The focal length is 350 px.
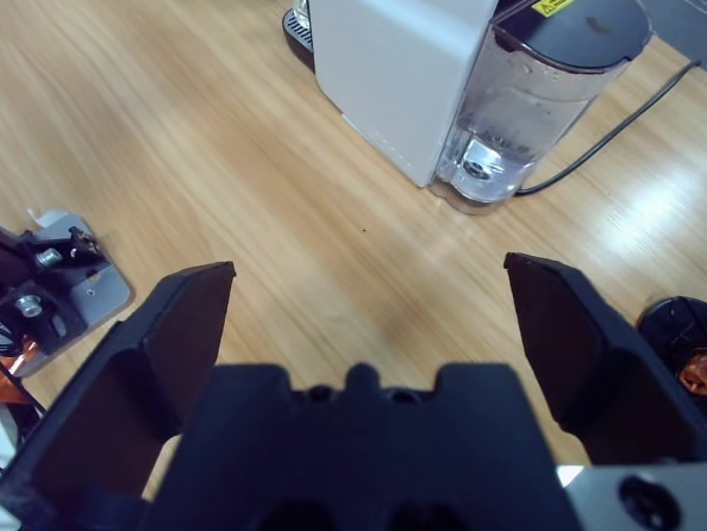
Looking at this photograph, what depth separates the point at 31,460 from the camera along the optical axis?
2.02 inches

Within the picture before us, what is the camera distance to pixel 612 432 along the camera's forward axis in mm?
72

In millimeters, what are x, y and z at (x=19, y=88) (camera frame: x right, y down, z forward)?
(-377, -200, 400)

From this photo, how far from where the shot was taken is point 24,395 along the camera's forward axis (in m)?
0.27

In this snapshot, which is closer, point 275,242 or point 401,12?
point 401,12

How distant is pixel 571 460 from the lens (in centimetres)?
26.9

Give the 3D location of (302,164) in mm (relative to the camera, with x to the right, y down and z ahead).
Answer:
(-52, -103, 369)

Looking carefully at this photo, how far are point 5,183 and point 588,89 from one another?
50.6 cm

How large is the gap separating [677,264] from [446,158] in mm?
254

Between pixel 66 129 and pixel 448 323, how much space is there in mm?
438

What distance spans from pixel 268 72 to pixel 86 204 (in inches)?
9.38

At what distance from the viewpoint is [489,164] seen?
0.947 feet

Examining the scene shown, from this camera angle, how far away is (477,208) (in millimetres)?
341

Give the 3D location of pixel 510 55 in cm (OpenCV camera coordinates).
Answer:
(9.1, -12.2, 20.8)

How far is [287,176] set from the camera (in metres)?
0.36

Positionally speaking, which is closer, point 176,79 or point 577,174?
point 577,174

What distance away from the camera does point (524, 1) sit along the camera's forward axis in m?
0.21

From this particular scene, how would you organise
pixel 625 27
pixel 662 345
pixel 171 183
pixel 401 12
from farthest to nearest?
1. pixel 171 183
2. pixel 662 345
3. pixel 401 12
4. pixel 625 27

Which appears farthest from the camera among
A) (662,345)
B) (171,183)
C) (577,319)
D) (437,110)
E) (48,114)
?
(48,114)

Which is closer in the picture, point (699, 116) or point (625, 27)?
point (625, 27)

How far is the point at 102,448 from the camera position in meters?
0.07

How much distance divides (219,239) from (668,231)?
444 mm

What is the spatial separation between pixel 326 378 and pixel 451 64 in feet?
0.81
